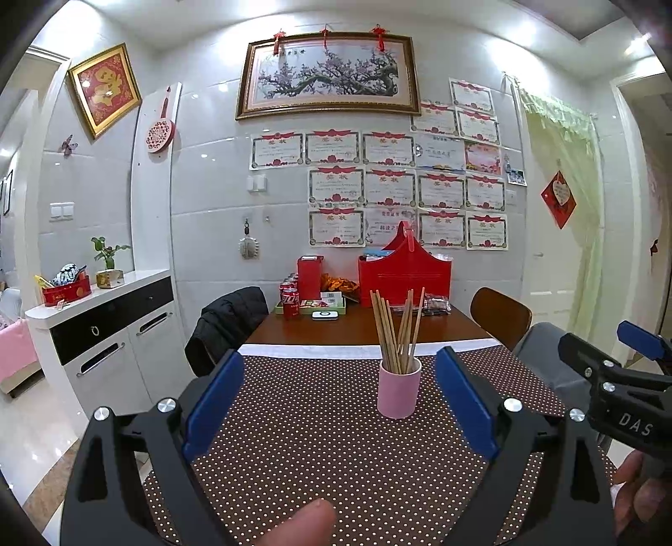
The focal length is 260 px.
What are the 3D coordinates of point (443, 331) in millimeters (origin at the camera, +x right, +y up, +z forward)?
(367, -175, 834)

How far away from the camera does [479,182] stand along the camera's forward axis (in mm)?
1159

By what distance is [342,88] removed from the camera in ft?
3.476

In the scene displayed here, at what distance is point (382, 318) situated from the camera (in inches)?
19.83

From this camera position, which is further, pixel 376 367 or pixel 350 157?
pixel 350 157

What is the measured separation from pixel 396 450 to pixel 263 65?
170.2 cm

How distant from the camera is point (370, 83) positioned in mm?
1047

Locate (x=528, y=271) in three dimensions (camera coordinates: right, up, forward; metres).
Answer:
(1.155, 0.060, 1.260)

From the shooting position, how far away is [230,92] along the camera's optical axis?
3.502 feet

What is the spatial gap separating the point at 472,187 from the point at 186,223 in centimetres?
156.2

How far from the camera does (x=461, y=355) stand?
0.659 meters

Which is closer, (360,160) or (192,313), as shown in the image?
(360,160)

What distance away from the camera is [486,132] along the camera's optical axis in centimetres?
108.9

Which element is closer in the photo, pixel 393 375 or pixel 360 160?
pixel 393 375

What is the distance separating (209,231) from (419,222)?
43.20 inches

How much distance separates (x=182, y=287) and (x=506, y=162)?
2004 mm

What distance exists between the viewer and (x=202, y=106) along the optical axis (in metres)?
1.083

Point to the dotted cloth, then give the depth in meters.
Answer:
(318,440), 0.394 meters
